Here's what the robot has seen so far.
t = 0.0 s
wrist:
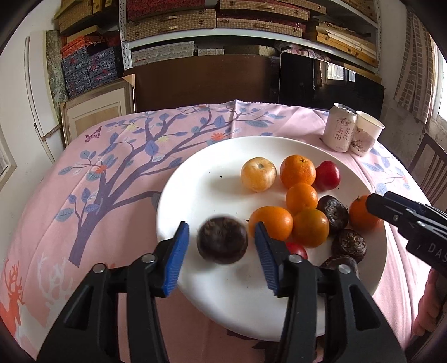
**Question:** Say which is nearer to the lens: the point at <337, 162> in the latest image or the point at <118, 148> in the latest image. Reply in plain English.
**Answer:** Out of the point at <337, 162> in the latest image and the point at <118, 148> in the latest image, closest to the camera is the point at <337, 162> in the latest image.

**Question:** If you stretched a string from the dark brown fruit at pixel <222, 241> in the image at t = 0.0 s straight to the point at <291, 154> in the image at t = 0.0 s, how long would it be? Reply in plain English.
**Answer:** The distance of the dark brown fruit at pixel <222, 241> in the image at t = 0.0 s from the point at <291, 154> in the image at t = 0.0 s is about 7 inches.

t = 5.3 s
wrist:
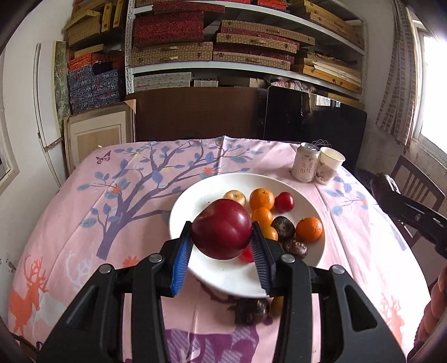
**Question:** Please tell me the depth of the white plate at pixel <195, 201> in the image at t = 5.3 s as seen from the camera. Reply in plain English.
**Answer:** Along the camera's viewing axis, the white plate at pixel <195, 201> in the image at t = 5.3 s is 12 inches out.

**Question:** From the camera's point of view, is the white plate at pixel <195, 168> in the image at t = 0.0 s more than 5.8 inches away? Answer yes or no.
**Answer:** Yes

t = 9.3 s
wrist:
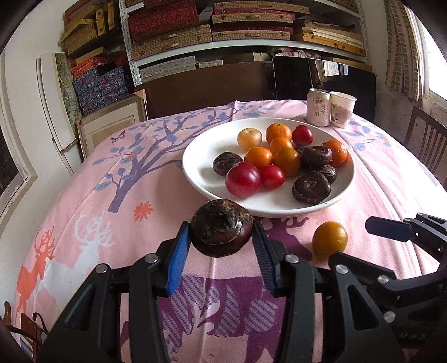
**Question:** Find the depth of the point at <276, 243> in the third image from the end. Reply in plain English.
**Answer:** From the lens, the point at <276, 243> in the third image from the end is about 4 inches away.

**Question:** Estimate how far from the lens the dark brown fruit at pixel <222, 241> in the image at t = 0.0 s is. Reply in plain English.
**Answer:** Measured from the camera, the dark brown fruit at pixel <222, 241> in the image at t = 0.0 s is 4 inches away.

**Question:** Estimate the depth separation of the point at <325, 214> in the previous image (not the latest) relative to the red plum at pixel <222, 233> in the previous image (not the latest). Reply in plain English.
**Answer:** The extra depth of the point at <325, 214> in the previous image (not the latest) over the red plum at pixel <222, 233> in the previous image (not the latest) is 9 inches.

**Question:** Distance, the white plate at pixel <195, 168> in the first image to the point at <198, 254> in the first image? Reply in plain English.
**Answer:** distance from the white plate at pixel <195, 168> in the first image to the point at <198, 254> in the first image is roughly 4 inches

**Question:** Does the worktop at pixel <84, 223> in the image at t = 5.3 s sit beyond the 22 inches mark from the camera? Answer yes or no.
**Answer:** No

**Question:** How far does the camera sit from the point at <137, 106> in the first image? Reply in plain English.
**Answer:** The point at <137, 106> in the first image is at a depth of 35 inches.

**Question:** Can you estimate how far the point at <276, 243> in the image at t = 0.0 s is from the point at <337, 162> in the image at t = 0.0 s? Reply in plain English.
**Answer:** Taking depth into account, the point at <337, 162> in the image at t = 0.0 s and the point at <276, 243> in the image at t = 0.0 s are 8 inches apart.

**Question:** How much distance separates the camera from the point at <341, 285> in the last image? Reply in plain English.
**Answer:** From the lens, the point at <341, 285> in the last image is about 2 inches away.

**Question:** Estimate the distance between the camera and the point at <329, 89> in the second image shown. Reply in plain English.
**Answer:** From the look of it, the point at <329, 89> in the second image shown is 40 inches from the camera.

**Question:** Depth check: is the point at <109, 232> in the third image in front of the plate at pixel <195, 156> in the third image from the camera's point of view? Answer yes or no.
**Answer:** Yes

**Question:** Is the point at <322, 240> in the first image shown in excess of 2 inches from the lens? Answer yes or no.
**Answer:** Yes

